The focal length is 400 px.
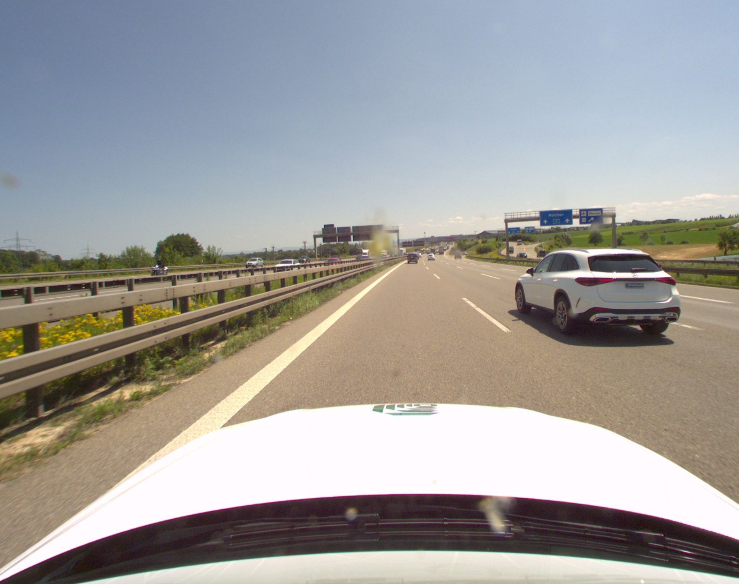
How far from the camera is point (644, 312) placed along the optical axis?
529 cm

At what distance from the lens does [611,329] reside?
220 inches

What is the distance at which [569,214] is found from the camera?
201 feet

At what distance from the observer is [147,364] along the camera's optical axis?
533cm

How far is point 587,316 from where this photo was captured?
20.8ft

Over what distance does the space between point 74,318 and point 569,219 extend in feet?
224

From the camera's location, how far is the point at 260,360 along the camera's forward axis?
6.23 meters

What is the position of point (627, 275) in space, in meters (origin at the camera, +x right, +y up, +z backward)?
(3.81, 0.23, -5.54)

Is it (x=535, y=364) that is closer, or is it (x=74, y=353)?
(x=74, y=353)

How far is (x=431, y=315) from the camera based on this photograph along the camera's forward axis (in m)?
10.4

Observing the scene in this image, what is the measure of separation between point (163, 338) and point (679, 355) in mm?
7408

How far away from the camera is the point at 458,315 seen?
401 inches

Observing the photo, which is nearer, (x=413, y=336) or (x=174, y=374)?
(x=174, y=374)

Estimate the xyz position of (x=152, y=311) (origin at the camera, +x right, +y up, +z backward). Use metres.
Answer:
(-4.53, -0.37, -8.82)

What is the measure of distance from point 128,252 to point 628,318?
189ft

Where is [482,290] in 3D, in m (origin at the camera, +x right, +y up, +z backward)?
(5.02, 0.08, -17.02)

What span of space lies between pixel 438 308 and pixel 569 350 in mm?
5547

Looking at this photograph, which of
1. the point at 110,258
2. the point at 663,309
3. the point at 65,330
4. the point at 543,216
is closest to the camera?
the point at 663,309

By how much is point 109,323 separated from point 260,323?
3177 millimetres

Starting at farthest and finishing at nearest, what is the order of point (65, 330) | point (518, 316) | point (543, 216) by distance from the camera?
1. point (543, 216)
2. point (518, 316)
3. point (65, 330)

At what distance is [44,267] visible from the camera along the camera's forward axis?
38726mm

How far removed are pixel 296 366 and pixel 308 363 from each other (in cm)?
16

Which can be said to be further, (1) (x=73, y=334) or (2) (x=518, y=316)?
(2) (x=518, y=316)
